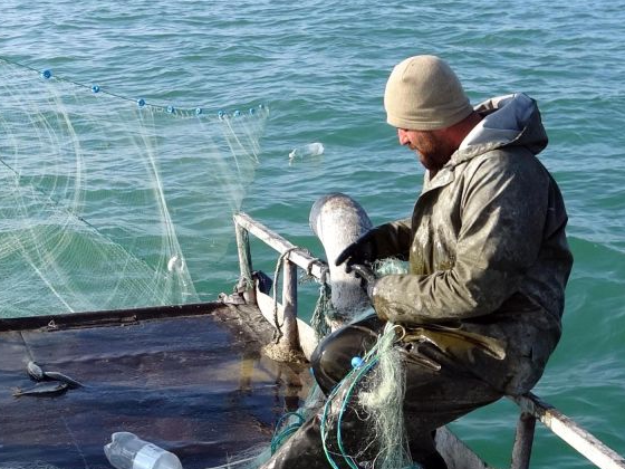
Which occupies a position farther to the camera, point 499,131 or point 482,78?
point 482,78

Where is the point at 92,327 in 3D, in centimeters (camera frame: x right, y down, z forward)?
(-127, 54, 661)

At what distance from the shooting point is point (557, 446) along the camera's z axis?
26.5ft

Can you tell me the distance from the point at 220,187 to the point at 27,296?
5.65 ft

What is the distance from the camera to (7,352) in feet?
20.3

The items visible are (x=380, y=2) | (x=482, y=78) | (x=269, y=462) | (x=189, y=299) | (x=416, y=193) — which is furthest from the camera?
(x=380, y=2)

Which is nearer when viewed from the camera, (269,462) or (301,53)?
(269,462)

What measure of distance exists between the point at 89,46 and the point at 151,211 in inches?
424

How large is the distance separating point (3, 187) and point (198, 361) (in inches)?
142

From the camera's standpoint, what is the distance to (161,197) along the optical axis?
26.2 ft

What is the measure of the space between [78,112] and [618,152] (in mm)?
8475

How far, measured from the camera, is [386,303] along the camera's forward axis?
447 centimetres

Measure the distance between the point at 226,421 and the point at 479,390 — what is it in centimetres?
156

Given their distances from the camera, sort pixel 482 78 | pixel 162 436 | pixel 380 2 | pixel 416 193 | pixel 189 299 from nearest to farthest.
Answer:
pixel 162 436, pixel 189 299, pixel 416 193, pixel 482 78, pixel 380 2

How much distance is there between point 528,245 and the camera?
164 inches

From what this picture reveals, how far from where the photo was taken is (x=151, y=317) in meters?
6.81

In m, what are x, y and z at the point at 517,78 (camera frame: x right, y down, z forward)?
(3.17, -2.41, 18.19)

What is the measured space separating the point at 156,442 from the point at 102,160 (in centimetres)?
442

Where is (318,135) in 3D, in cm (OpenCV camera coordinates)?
(8, -136, 1606)

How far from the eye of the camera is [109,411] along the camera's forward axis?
5.48 metres

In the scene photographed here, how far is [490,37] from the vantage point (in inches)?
827

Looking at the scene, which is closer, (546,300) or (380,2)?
(546,300)

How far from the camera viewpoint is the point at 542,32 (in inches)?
841
